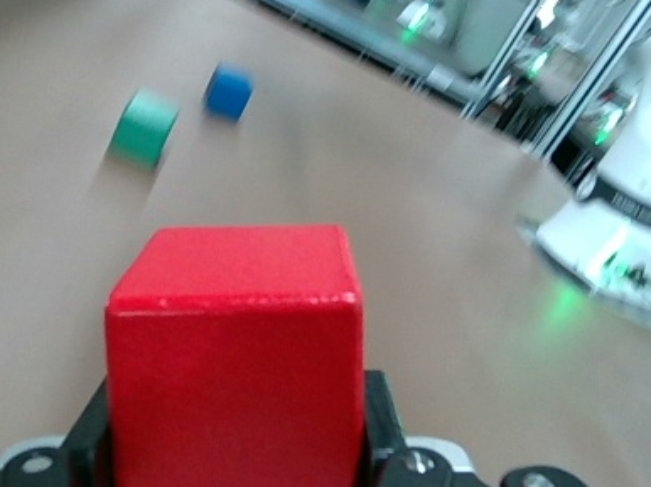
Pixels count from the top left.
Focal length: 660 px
Estimate the blue block seen at column 230, row 90's real width, not how big it looks in the image. [cm]
Roughly 6.0 centimetres

How much distance lies between the green cube seen at column 147, row 123 and the red block seen at column 233, row 322, point to point, in cm?
Roughly 56.6 centimetres

Could a parallel gripper set to 2.9 centimetres close around the green cube?
No

depth check: the green cube vs the red block seen at column 233, row 322, which is farther
The green cube

